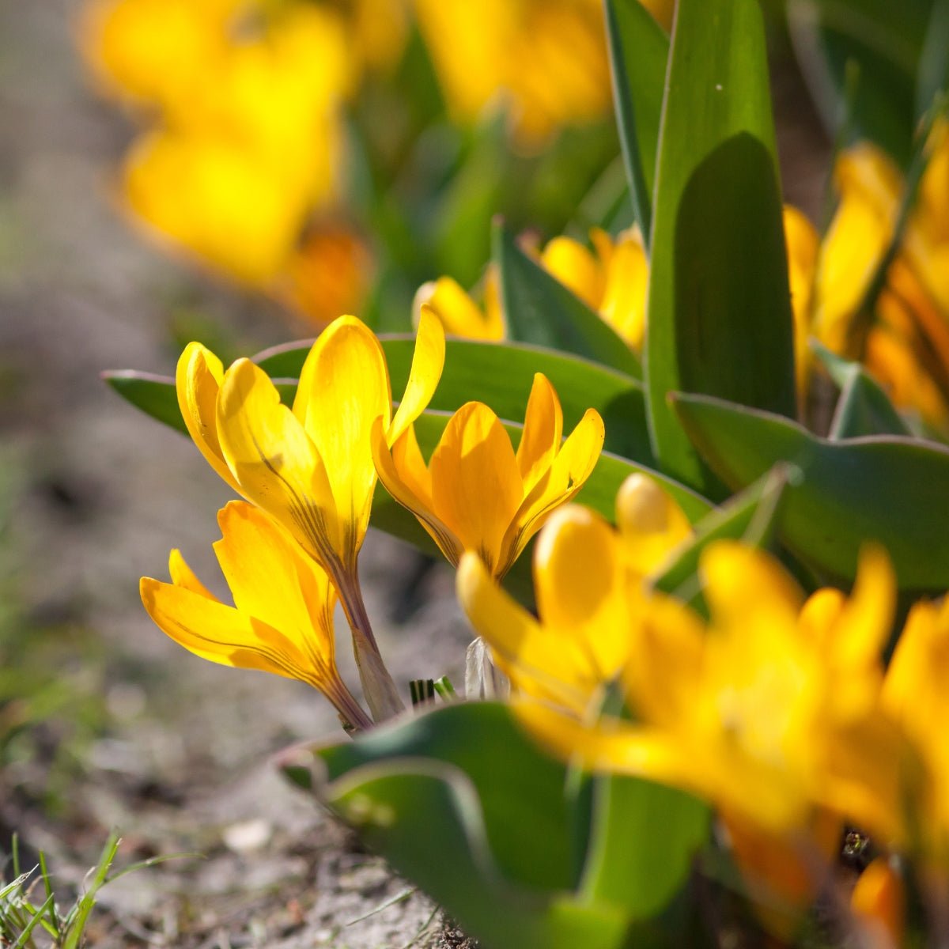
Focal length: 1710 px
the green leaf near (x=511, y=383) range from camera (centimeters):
32
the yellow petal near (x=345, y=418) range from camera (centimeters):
27
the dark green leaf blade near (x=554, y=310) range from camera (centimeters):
35
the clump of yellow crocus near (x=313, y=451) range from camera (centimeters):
27
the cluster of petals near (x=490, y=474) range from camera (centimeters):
27
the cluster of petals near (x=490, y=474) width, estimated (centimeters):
3
